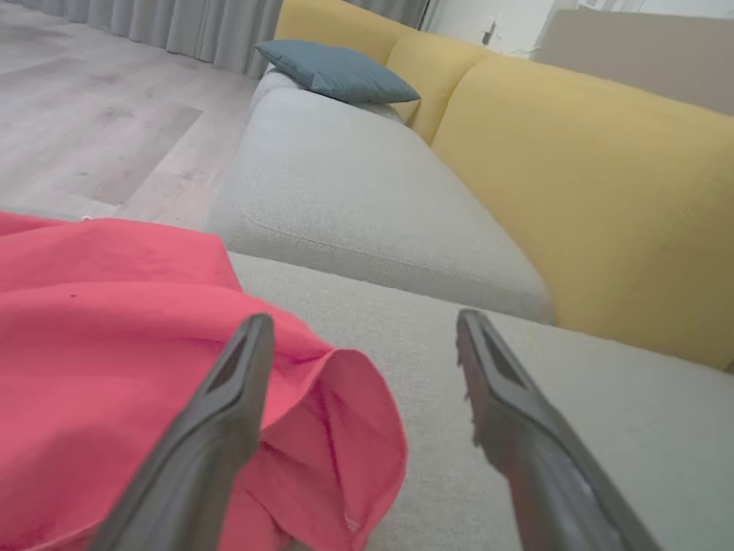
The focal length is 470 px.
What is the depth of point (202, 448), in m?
0.072
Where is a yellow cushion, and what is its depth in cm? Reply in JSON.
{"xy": [663, 208], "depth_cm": 67.5}
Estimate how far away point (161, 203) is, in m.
1.311
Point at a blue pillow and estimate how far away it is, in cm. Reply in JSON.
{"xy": [335, 71], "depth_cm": 163.2}
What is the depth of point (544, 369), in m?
0.454
